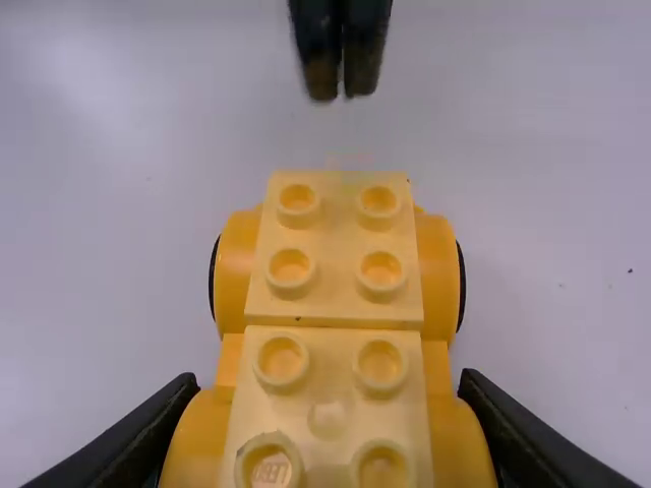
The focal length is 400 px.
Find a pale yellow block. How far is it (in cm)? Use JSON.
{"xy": [336, 261], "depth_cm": 7.6}
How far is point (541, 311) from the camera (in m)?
0.115
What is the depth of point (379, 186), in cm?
8.5
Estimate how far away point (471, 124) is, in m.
0.164
